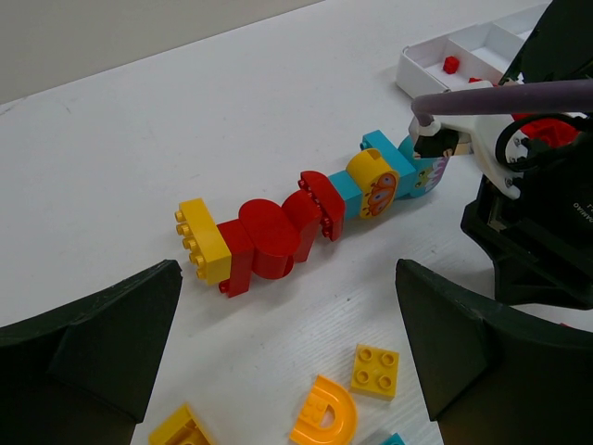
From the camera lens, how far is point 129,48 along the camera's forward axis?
1.705 feet

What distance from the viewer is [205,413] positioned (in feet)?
0.865

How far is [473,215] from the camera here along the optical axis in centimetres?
22.2

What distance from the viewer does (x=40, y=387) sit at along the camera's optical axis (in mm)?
72

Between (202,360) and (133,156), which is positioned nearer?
(202,360)

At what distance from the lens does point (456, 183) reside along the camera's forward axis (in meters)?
0.379

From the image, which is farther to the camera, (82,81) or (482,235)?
(82,81)

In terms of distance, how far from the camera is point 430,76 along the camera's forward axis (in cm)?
41.5

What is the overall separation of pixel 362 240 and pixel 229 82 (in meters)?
0.303

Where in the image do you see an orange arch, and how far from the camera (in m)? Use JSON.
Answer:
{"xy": [324, 422], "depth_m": 0.256}

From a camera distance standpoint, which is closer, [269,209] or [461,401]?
[461,401]

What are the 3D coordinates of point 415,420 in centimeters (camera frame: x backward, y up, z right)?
(-25.6, -13.7, 8.3)

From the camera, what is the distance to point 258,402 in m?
0.267

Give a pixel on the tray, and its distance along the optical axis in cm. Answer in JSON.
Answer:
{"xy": [434, 57], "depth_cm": 48.2}

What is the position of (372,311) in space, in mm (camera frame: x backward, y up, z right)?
(-303, -70, 62)

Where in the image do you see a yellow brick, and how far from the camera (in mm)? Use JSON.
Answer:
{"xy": [182, 430], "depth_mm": 244}

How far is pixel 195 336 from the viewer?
0.297 m

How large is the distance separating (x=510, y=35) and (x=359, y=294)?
0.420 m

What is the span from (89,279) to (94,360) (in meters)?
0.280

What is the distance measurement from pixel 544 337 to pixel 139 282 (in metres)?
0.110
